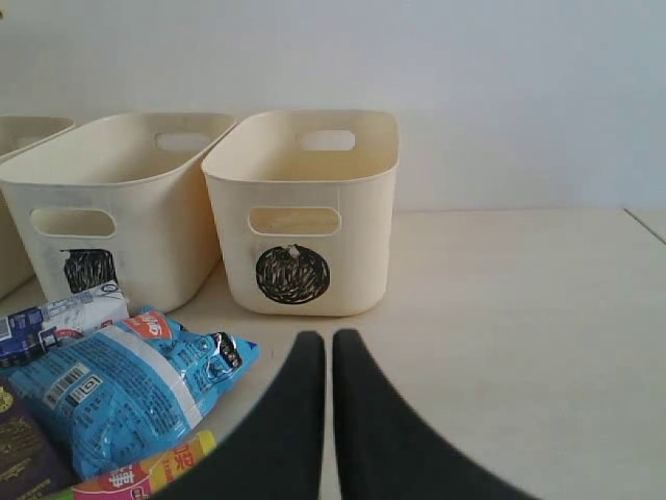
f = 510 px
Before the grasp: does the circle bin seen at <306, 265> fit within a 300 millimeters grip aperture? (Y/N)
Y
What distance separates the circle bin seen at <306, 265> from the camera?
approximately 454 millimeters
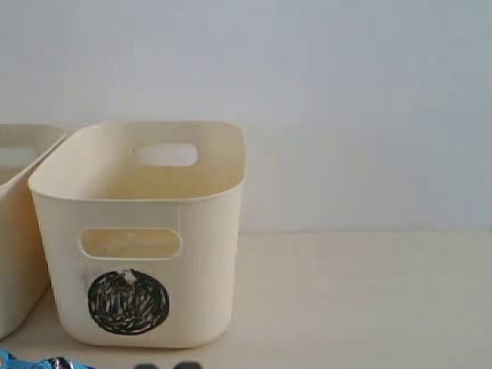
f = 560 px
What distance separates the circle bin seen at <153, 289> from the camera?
approximately 453 millimeters
